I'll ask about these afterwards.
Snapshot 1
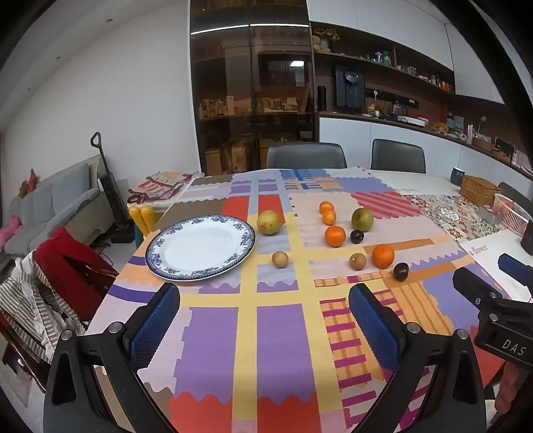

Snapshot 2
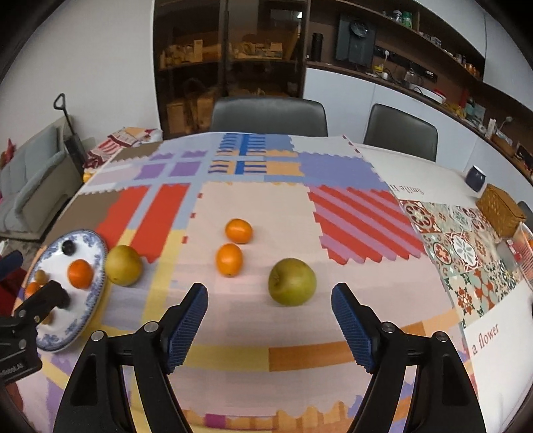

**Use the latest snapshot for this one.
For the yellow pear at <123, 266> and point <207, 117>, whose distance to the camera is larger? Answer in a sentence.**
I'd go with point <207, 117>.

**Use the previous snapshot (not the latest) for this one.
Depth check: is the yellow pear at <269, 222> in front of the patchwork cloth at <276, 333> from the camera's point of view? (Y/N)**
N

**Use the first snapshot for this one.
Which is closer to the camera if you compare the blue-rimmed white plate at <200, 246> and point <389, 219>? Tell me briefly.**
The blue-rimmed white plate at <200, 246>, I think.

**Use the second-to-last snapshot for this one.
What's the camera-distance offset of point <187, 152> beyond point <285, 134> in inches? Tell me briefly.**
Approximately 10.2 inches.

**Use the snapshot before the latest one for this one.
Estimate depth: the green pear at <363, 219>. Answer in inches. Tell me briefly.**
About 14.9 inches from the camera.

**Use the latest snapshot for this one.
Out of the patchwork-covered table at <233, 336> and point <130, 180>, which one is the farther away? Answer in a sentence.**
It's point <130, 180>.

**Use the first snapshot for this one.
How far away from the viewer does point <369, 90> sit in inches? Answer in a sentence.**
It's about 51.9 inches away.

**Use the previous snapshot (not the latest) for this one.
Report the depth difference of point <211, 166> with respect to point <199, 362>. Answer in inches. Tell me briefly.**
Around 49.6 inches deeper.

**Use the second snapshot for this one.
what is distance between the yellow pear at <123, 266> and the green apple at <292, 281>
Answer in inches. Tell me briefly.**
Somewhere around 7.1 inches.

